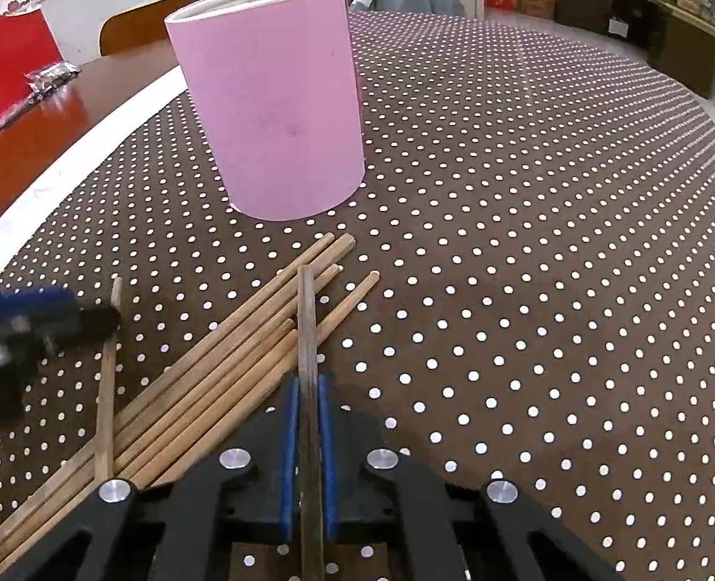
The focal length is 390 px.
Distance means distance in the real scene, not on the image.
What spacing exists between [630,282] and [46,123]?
2.212ft

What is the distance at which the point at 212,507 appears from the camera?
59 mm

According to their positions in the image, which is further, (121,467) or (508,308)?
(508,308)

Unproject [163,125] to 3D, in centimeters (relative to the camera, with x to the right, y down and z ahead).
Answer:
(-16.8, -14.8, 29.1)

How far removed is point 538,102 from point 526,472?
276 millimetres

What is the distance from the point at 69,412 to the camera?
0.13 metres

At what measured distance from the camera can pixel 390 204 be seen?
0.20 m

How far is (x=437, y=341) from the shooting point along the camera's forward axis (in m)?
0.15

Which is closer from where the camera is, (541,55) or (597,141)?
(597,141)

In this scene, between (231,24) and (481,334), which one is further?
(481,334)

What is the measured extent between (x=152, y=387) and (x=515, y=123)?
0.912ft

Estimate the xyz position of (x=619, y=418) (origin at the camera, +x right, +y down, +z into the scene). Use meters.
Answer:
(0.106, 0.050, 0.123)

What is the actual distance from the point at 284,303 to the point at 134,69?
0.54m

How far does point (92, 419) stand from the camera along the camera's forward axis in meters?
0.13

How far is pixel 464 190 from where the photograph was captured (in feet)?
0.67

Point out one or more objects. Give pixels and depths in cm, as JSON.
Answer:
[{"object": "pink cup", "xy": [278, 102], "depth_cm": 14.7}, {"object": "dark chopstick", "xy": [307, 340], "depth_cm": 14.5}]

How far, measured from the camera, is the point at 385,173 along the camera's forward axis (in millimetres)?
217

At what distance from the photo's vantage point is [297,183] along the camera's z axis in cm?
18.3
